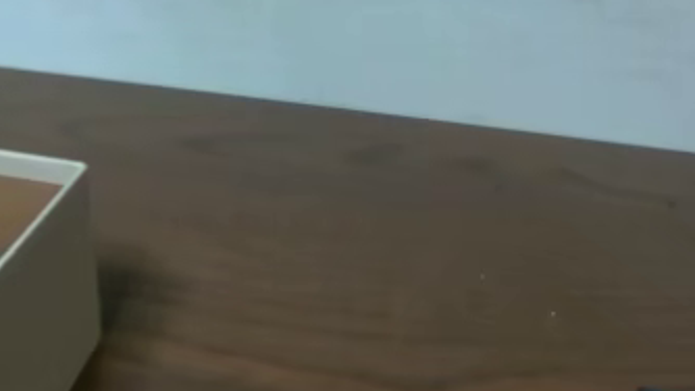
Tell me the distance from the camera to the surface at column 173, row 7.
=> ~56.8 centimetres
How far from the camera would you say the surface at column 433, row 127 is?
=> ~59.8 centimetres
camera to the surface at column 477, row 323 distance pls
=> ~38.4 centimetres
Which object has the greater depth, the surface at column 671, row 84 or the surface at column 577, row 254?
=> the surface at column 671, row 84
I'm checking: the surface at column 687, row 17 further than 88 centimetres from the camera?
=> no
